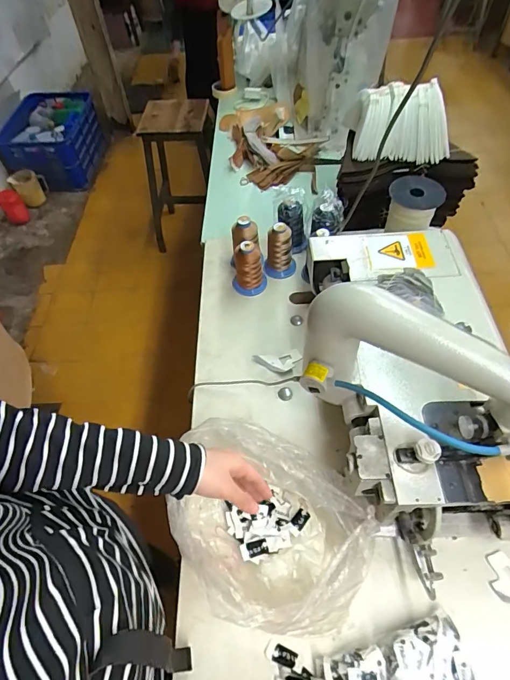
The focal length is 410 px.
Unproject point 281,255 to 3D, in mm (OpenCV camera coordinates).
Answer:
(51, -166, 798)

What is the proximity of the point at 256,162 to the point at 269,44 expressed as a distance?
1.407 feet

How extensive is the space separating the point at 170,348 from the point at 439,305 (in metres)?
1.17

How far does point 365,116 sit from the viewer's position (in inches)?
30.26

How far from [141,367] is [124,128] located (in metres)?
1.27

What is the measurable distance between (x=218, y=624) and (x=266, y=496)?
185 mm

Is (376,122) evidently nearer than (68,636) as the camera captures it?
No

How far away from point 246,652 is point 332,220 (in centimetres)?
68.5

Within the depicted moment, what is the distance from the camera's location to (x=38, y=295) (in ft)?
5.64

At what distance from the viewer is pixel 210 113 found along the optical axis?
134.1 cm

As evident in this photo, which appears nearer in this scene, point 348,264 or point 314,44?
point 348,264

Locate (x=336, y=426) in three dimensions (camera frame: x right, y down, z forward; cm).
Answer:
(13.0, 13.8, 64.7)

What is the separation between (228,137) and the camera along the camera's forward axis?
111.0 cm

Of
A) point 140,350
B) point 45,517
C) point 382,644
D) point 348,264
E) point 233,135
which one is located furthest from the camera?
point 140,350

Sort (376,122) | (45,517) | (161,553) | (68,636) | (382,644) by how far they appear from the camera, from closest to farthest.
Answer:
(68,636) < (45,517) < (382,644) < (376,122) < (161,553)

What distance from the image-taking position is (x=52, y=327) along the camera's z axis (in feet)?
5.35

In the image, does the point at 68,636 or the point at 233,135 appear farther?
the point at 233,135

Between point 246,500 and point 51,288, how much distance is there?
5.186 ft

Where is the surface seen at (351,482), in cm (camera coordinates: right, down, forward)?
(13.3, 19.7, 56.0)

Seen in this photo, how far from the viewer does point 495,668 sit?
0.47 m

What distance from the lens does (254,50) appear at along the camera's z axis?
115.9 centimetres

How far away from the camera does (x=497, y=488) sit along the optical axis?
464 mm

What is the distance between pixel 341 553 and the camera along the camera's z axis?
1.640 ft
